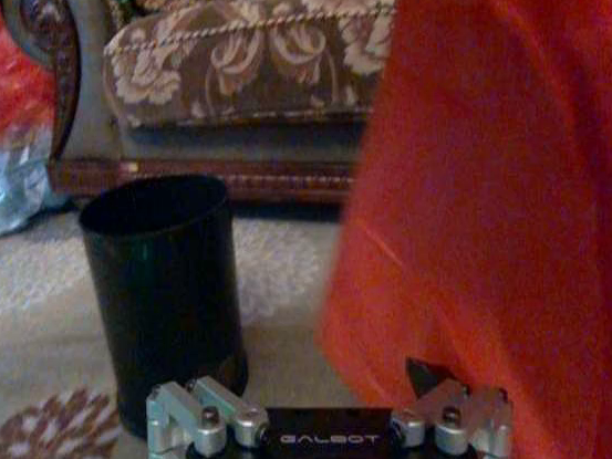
Q: Depth reading at the point at (247,253)?
A: 100.2 centimeters
Q: Looking at this photo, what's the depth of the point at (376,43)?
A: 83.9 centimeters
Q: Is the point at (40,94) more than 150 centimeters from where the picture was taken? Return a boolean.
A: false
Q: Is the point at (294,242) set back farther from the camera than the point at (214,240)? Return a boolean.
A: true
Q: Is the point at (149,215) more remote from the camera than the point at (186,74)? Return a boolean.
A: false
Q: In three-dimensional space, how far apart are the point at (376,43) and the point at (40,94)?
A: 107.1 centimeters
Q: Using depth, how far is the point at (294,242) from the point at (186,74)?
A: 44.3 centimeters
